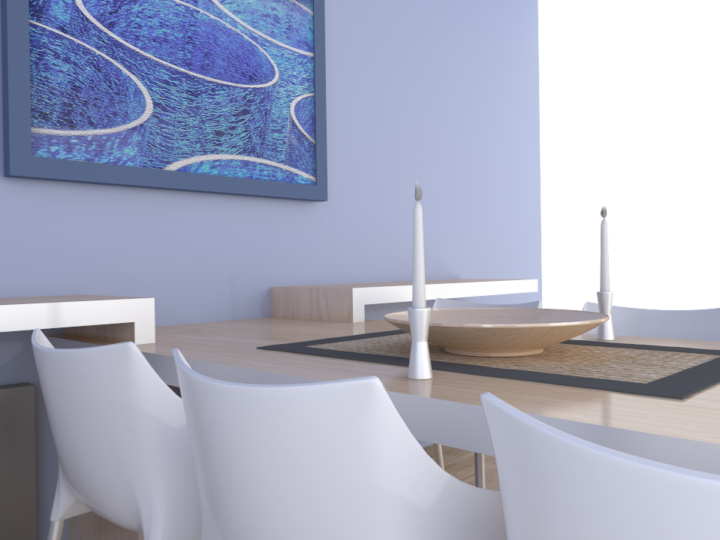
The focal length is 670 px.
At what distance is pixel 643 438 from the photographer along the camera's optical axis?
2.56 feet

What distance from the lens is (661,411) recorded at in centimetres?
88

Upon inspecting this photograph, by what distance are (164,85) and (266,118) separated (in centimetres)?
44

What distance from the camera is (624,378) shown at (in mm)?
1129

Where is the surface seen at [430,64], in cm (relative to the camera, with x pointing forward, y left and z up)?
(343, -36, 105)

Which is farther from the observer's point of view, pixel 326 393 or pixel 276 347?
pixel 276 347

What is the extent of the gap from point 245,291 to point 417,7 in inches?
69.2

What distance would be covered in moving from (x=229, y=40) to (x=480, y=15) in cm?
185

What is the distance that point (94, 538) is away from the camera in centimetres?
194

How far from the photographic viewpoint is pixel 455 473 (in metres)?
2.93

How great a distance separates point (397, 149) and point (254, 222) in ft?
3.12

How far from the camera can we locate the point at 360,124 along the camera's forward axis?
305 cm

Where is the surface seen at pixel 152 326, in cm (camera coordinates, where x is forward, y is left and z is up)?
(179, 56, -15)

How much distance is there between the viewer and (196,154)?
234 centimetres

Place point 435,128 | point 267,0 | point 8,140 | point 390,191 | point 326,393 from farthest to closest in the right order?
point 435,128 > point 390,191 > point 267,0 > point 8,140 > point 326,393

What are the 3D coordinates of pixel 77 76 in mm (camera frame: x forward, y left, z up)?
(2040, 870, 597)

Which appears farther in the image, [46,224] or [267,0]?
[267,0]

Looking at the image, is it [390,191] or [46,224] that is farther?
[390,191]

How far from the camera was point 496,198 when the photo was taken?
3.87 m

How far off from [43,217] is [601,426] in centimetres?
179

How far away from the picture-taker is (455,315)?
67.6 inches

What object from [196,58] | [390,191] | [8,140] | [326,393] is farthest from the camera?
[390,191]
